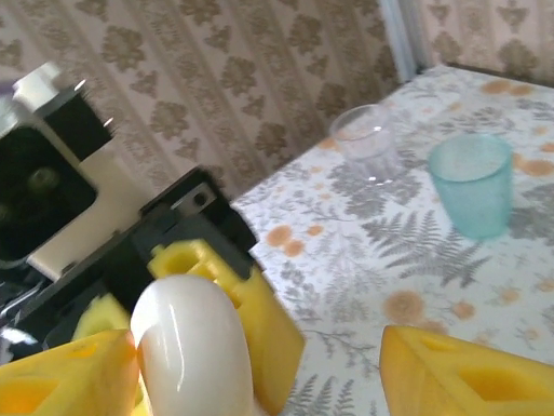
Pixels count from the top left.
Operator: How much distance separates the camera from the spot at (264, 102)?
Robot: 76.2 centimeters.
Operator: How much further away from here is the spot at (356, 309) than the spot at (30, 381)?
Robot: 40.1 centimeters.
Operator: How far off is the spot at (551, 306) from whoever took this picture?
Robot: 39.1 centimeters.
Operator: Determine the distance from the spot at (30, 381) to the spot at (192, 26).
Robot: 67.0 centimeters.
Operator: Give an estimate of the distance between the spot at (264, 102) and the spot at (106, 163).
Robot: 62.7 centimeters.
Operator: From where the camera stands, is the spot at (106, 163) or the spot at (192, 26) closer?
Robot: The spot at (106, 163).
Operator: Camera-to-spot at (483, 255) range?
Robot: 45.6 centimeters.
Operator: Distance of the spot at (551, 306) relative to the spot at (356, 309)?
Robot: 17.9 centimeters.
